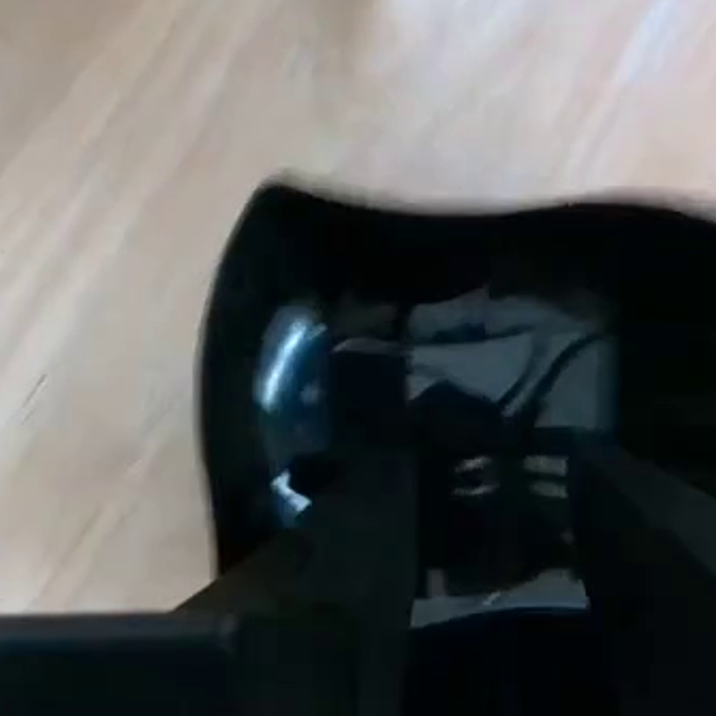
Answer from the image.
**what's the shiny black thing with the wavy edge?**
looks like a plate or shallow dish

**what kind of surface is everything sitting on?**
light wood-grain surface

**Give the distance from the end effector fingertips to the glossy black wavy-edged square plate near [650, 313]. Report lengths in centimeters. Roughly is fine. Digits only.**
4

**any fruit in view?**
no, none visible

